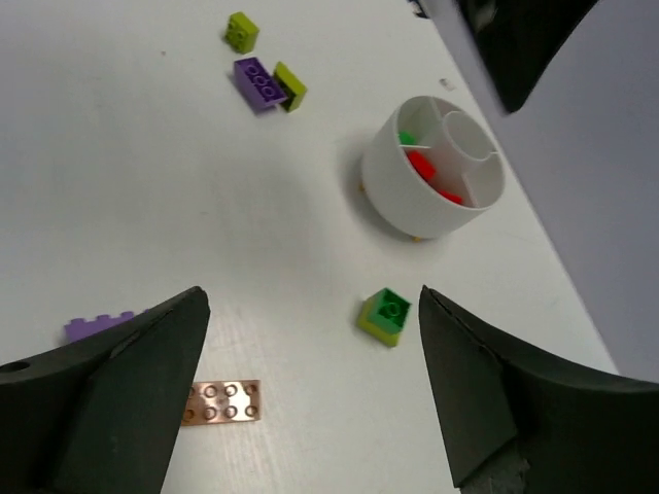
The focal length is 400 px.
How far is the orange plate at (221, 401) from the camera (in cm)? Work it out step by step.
Real span ≈ 3.2 cm
Edge pixels: (219, 381), (222, 423)
Span in pixels = sqrt((222 - 219)^2 + (423 - 381)^2) = 42 px
Distance from the camera = focal length * real span / span in pixels = 400 * 3.2 / 42 = 30.5 cm
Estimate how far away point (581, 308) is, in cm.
57.3
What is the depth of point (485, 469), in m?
0.088
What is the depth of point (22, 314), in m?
0.291
